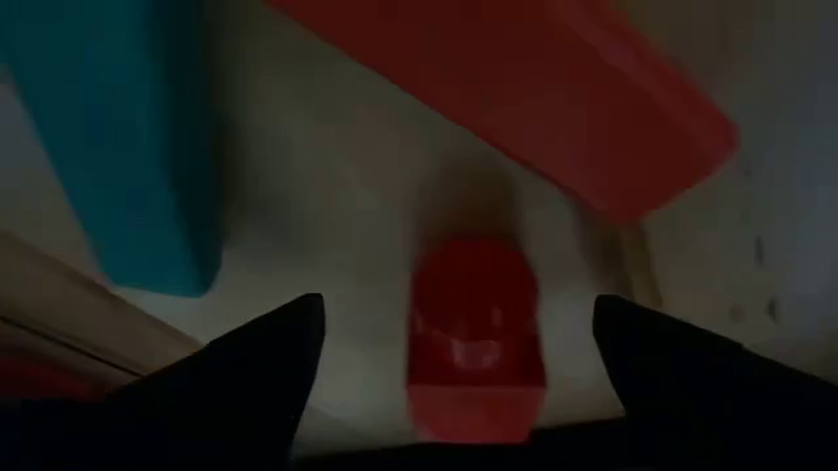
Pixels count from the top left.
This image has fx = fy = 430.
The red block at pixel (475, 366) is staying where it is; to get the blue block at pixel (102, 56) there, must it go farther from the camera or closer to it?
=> Farther
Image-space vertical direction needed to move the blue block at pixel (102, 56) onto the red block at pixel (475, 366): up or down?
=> Down
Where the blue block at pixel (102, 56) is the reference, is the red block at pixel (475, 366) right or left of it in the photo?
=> Right
